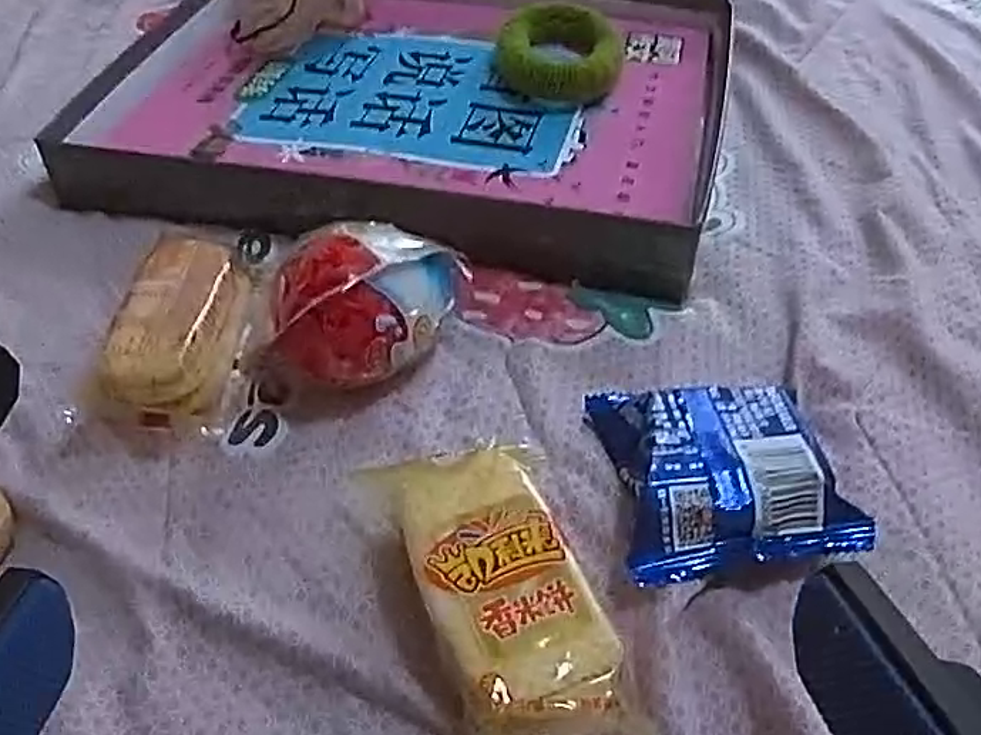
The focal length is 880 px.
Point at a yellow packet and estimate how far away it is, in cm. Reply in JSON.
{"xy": [520, 607], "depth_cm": 19.7}
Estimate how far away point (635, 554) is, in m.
0.221
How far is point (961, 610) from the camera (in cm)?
20.4
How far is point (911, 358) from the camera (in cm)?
27.9
